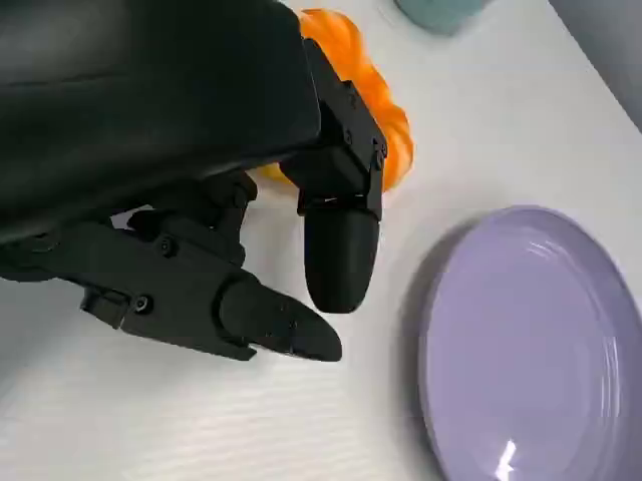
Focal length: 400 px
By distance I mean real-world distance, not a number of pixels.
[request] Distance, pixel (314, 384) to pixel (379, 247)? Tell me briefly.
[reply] Just about 8.2 centimetres.
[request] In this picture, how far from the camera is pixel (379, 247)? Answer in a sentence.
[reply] I'd estimate 22.3 centimetres.
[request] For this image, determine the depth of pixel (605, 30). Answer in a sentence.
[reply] Its depth is about 38.6 centimetres.
